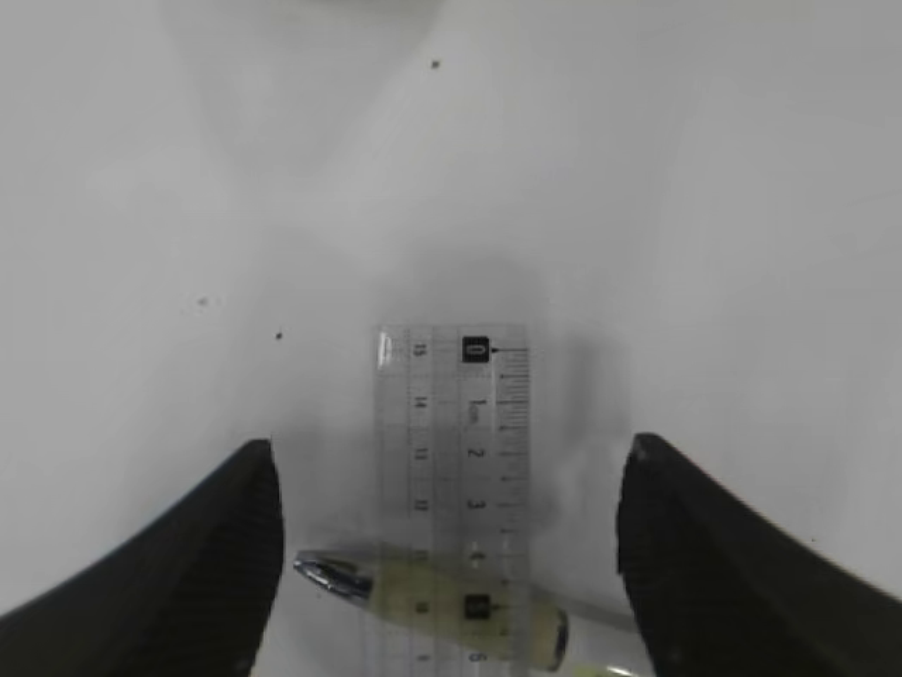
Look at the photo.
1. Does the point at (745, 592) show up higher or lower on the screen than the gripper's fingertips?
lower
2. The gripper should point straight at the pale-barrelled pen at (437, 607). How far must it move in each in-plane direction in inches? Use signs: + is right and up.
-0.1, -1.5
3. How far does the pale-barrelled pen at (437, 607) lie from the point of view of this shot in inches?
5.4
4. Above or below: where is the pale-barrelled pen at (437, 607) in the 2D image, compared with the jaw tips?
below
